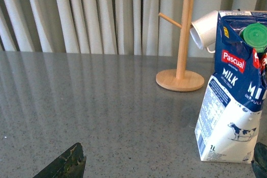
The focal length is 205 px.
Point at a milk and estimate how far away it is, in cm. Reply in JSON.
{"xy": [237, 87], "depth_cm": 24.0}
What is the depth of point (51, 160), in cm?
28.7
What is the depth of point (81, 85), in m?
0.513
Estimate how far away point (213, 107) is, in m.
0.279
